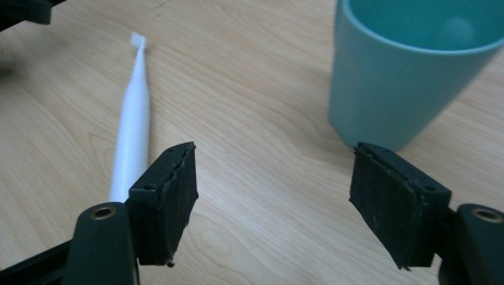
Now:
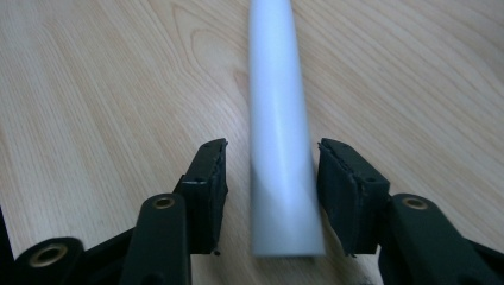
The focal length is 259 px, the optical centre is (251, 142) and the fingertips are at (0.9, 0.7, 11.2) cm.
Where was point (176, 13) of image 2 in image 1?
[92, 140]
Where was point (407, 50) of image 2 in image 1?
[242, 136]
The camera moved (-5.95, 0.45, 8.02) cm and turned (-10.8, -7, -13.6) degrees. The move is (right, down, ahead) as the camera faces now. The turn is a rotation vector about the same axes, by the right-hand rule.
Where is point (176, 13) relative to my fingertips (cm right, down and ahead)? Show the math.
In image 1: (92, 140)
Lens distortion: small
Corrected for the turn = (92, 140) rotated by (10.8, 7, 13.6) degrees = (139, 60)
Shift in y = 60 − 13 = 47 px
Pixels from centre = 60 − 142 = -82 px
Depth = (focal length × move down − pixels from centre × move ahead) ÷ shift = (259 × 0.45 − (-82) × 8.02) ÷ 47 = (116.55 − (-657.64)) ÷ 47 = 774.19 ÷ 47 = 16.5 cm
Right of the camera = (x − centre x) × depth ÷ focal length = (176 − 251) × 16.5 ÷ 259 = -4.8 cm
Down from the camera = (y − centre y) × depth ÷ focal length = (13 − 142) × 16.5 ÷ 259 = -8.2 cm
Offset = (right, down, depth) − fingertips = (-4.8, -8.2, 16.5) − (0.9, 0.7, 11.2) = (-5.7, -8.9, 5.3) cm
Is that point where the fingertips would close? no
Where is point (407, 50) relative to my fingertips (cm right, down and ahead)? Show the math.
In image 1: (242, 136)
Lens distortion: small
Corrected for the turn = (242, 136) rotated by (10.8, 7, 13.6) degrees = (281, 88)
Shift in x = 281 − 407 = -126 px
Pixels from centre = 281 − 251 = 30 px
Depth = (focal length × move right − pixels from centre × move ahead) ÷ shift = (259 × (-5.95) − 30 × 8.02) ÷ (-126) = (-1541.05 − 240.6) ÷ (-126) = -1781.65 ÷ (-126) = 14.1 cm
Right of the camera = (x − centre x) × depth ÷ focal length = (407 − 251) × 14.1 ÷ 259 = 8.5 cm
Down from the camera = (y − centre y) × depth ÷ focal length = (50 − 142) × 14.1 ÷ 259 = -5.0 cm
Offset = (right, down, depth) − fingertips = (8.5, -5.0, 14.1) − (0.9, 0.7, 11.2) = (7.6, -5.7, 2.9) cm
Is that point where the fingertips would close? no
